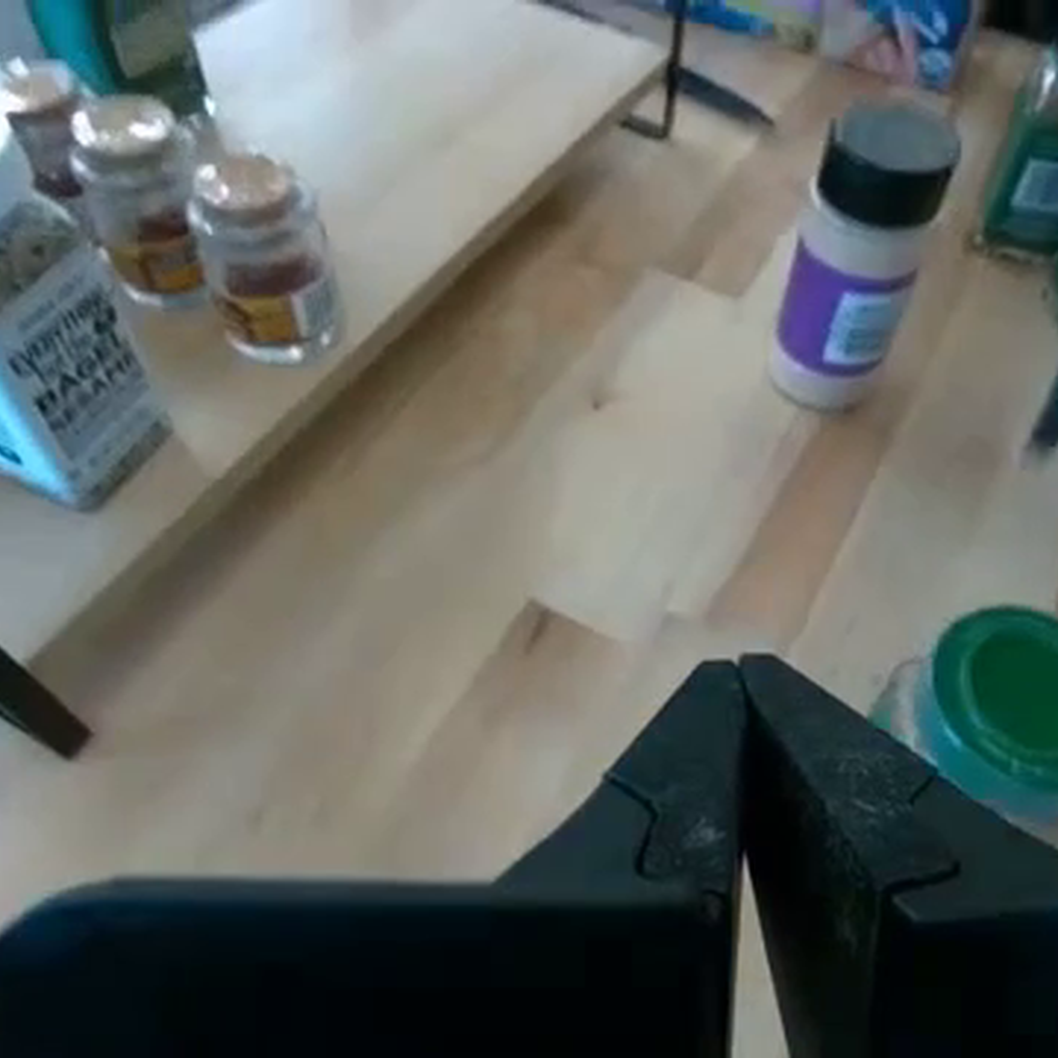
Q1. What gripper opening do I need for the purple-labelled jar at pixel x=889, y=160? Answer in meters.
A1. 0.043 m

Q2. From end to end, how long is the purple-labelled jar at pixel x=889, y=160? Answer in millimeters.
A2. 117 mm

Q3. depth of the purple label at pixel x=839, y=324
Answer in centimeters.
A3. 35.8 cm

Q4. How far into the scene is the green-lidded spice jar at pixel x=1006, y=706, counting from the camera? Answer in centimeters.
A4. 20.1 cm

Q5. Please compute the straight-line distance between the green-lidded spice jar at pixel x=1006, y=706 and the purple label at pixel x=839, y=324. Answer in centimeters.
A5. 19.5 cm

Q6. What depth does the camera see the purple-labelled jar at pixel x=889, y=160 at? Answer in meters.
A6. 0.310 m

